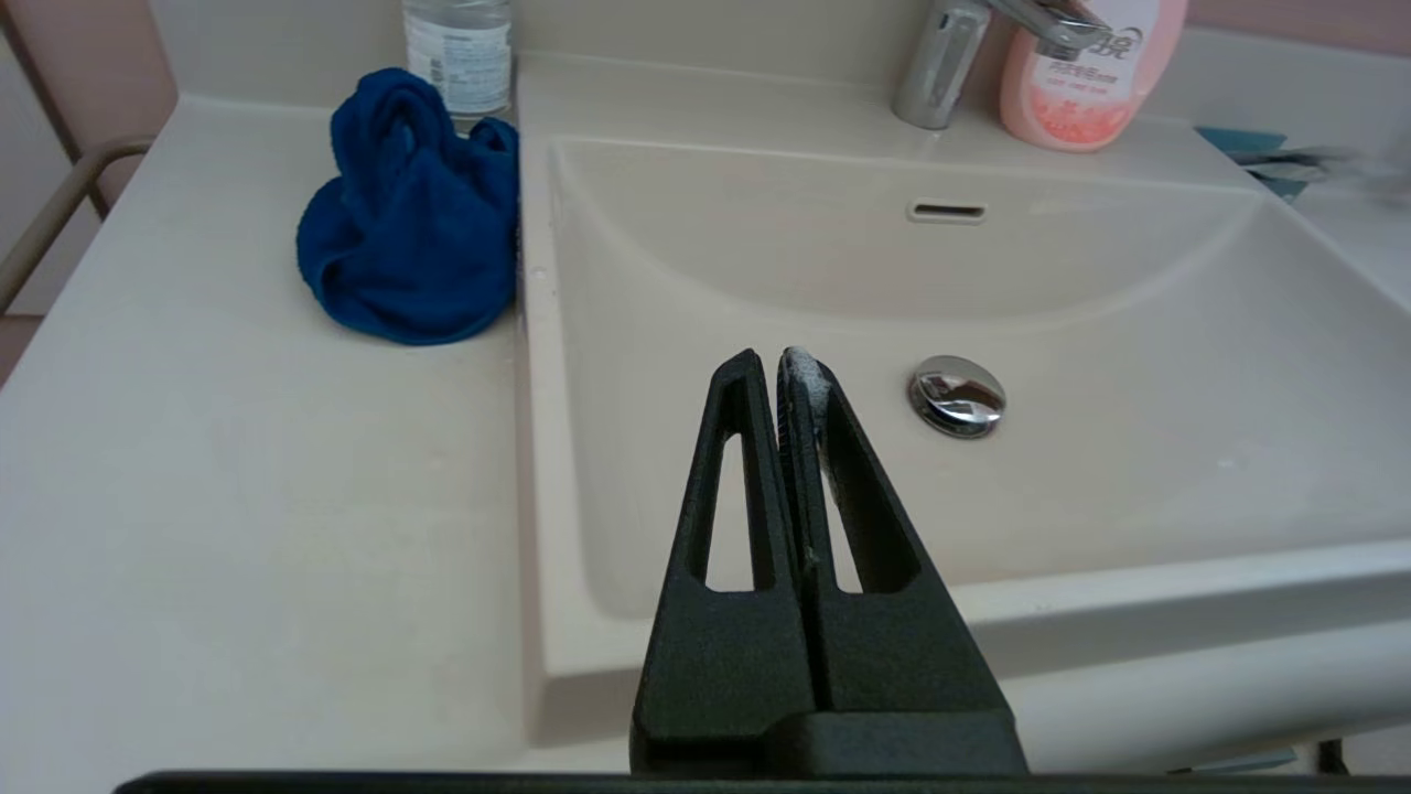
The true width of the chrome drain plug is 6.8 cm.
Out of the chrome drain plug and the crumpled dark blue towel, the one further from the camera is the chrome drain plug.
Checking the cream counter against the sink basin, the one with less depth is the cream counter.
